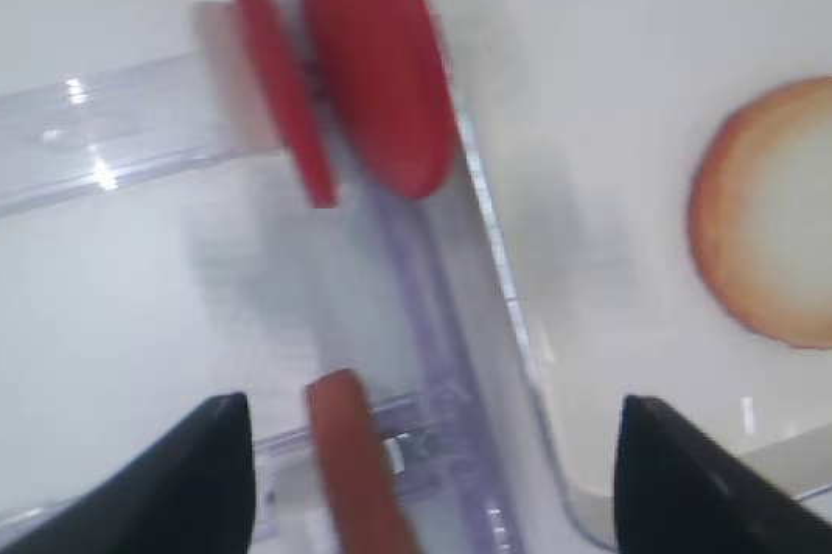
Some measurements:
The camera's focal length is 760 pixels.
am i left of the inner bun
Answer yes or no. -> Yes
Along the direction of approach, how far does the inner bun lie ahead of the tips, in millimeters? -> 168 millimetres
